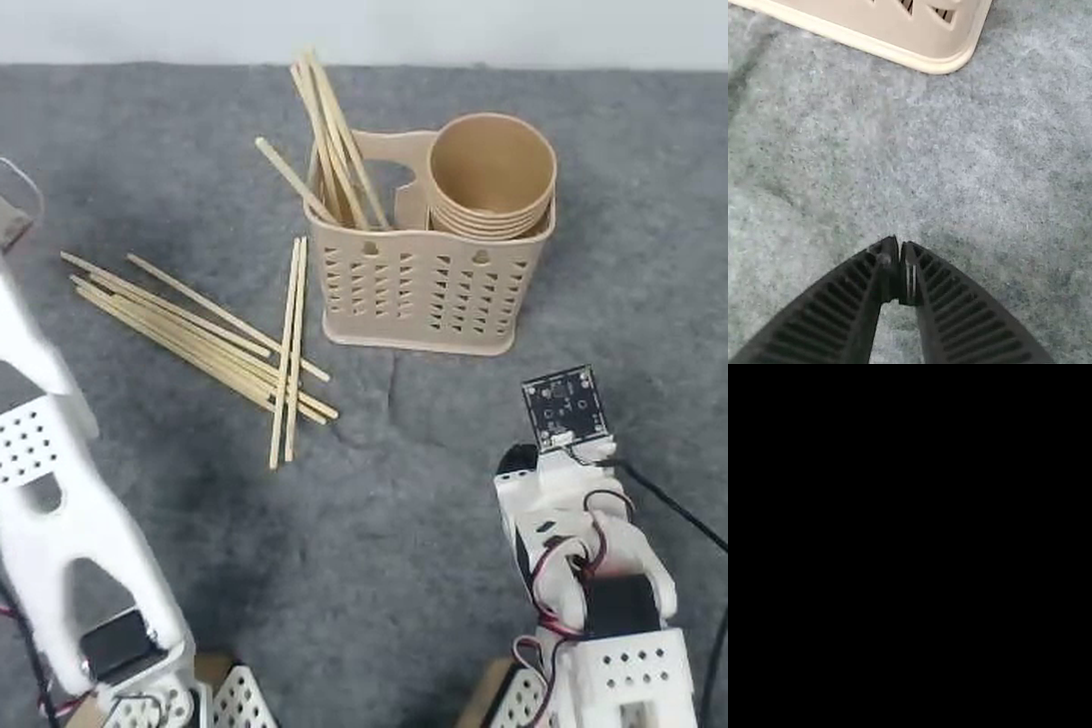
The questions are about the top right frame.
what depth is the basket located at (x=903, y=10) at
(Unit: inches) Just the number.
6.2
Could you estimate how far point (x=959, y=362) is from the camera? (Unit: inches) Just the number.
3.1
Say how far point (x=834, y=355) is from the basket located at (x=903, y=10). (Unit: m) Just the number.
0.127
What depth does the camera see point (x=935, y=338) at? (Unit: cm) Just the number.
8.7
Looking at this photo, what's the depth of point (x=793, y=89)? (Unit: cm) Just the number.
17.7
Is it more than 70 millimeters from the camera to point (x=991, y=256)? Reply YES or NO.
YES.
